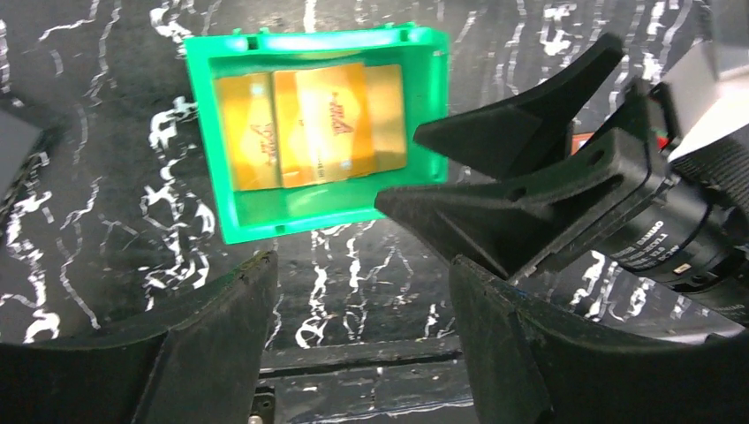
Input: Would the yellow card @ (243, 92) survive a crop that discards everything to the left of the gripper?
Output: No.
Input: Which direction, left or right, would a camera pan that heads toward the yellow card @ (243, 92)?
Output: Left.
